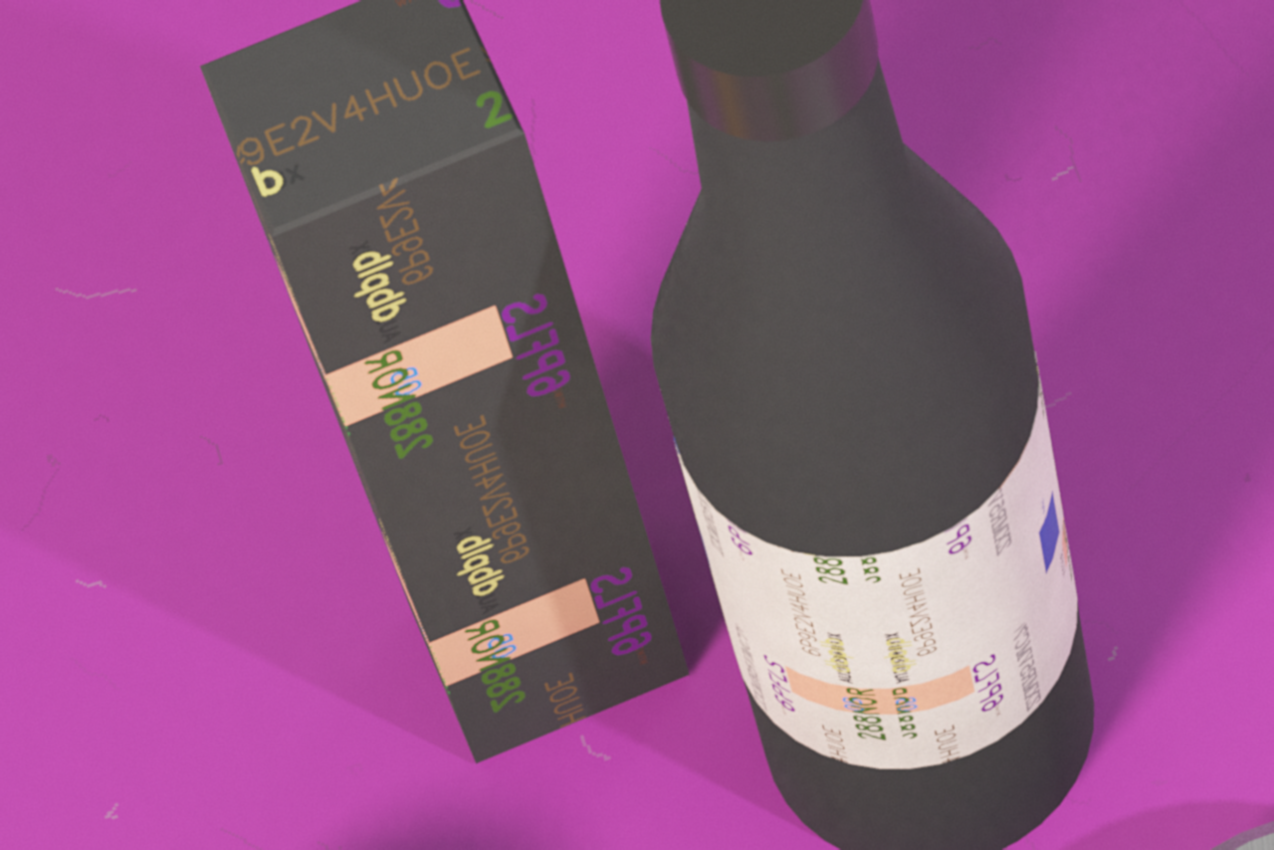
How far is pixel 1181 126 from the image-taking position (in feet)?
3.451

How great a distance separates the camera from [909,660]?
3.000 ft

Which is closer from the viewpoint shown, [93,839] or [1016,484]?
[1016,484]

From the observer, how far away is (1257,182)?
1043 millimetres

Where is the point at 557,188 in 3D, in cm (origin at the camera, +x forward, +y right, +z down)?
(106.6, -1.5, -4.5)

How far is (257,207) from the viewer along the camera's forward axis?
876mm

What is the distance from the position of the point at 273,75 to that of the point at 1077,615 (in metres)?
0.186

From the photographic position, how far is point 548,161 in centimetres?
106.9

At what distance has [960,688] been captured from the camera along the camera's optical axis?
927mm

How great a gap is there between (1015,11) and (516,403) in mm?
198

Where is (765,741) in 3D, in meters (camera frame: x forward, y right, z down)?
(0.975, 0.023, 0.056)

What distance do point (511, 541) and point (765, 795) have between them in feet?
0.260

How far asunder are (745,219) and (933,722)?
13.7cm

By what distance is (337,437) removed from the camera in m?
1.045

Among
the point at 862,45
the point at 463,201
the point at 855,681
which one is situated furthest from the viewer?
the point at 855,681

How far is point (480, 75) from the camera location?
2.818 ft

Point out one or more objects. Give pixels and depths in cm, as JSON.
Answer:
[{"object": "bottle", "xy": [865, 446], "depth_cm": 85.9}]

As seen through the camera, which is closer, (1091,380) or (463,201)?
(463,201)
